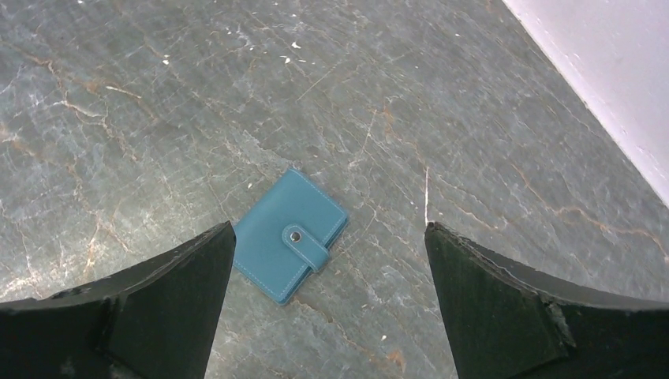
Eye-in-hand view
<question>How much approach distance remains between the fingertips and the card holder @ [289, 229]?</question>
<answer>8 centimetres</answer>
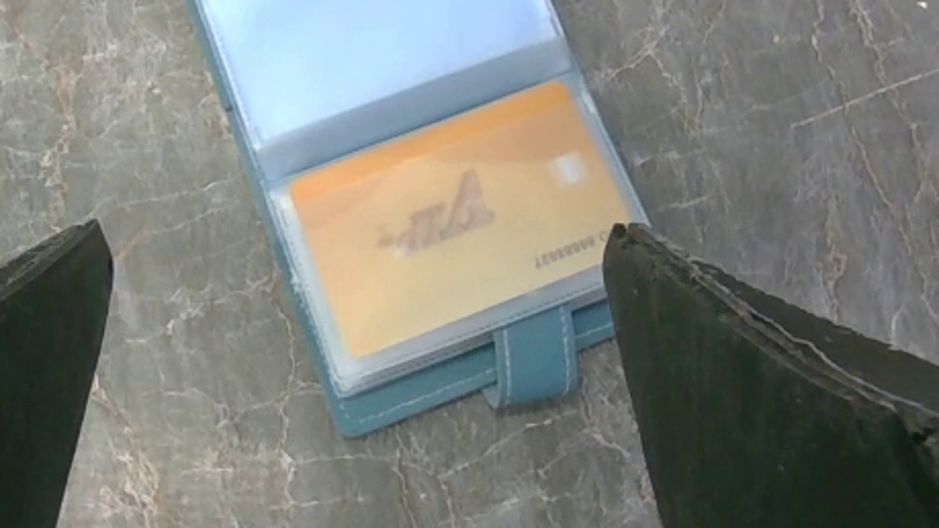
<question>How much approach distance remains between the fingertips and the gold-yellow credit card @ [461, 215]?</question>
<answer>6 centimetres</answer>
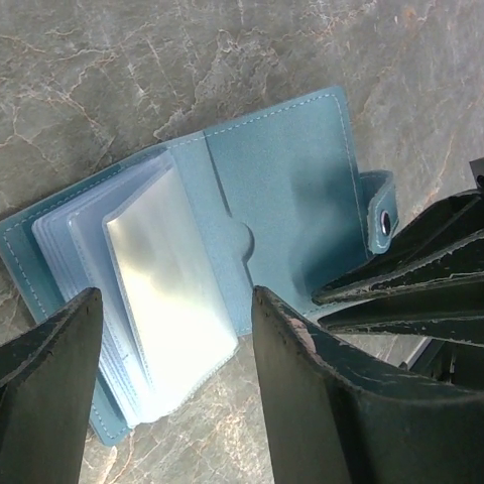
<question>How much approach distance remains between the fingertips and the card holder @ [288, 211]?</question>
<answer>5 centimetres</answer>
